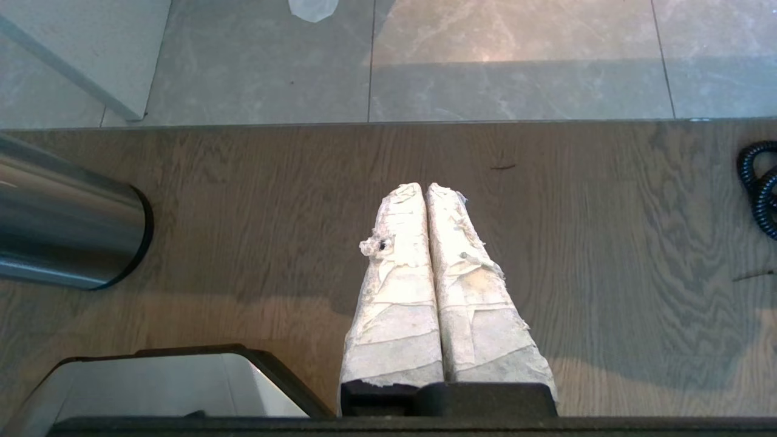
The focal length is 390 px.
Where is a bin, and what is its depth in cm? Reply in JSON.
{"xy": [66, 233], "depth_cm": 63.1}
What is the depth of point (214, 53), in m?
0.920
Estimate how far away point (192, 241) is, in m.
0.795
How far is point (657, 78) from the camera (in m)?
0.812
